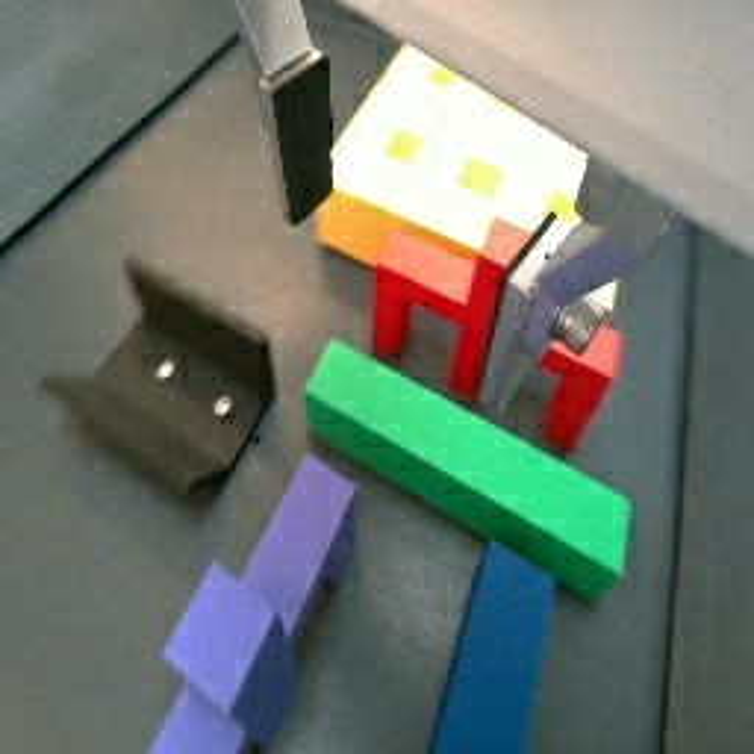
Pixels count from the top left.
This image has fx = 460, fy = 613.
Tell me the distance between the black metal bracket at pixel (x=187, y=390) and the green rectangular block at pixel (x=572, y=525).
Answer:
25.9 cm.
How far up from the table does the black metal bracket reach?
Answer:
4.7 cm.
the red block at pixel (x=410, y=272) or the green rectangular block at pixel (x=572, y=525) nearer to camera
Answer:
The green rectangular block.
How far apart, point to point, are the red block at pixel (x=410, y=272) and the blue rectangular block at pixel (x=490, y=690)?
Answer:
18.5 cm.
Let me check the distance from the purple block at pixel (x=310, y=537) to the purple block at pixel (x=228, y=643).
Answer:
6.0 cm.
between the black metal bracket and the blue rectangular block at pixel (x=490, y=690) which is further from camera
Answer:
The black metal bracket.
